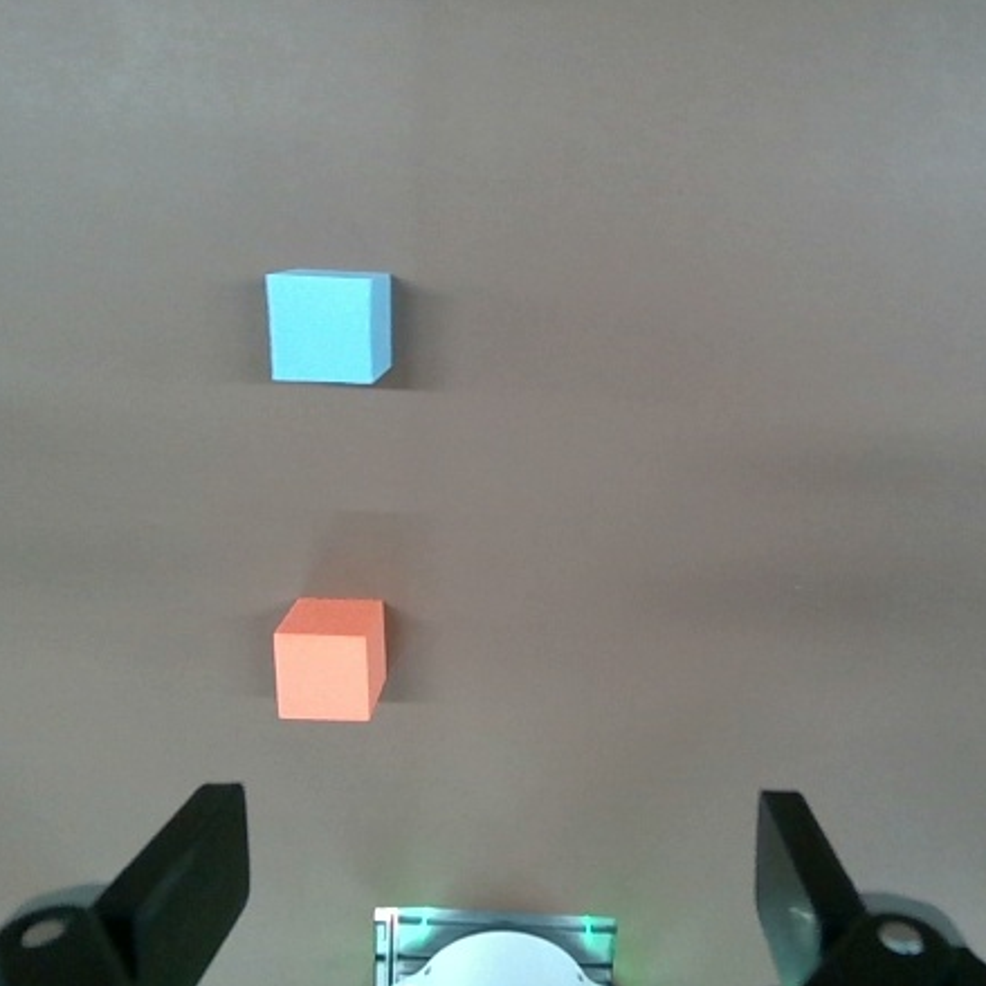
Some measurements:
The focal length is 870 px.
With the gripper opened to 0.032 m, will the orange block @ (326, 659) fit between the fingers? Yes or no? No.
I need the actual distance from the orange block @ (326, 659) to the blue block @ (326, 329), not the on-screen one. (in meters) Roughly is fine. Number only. 0.22
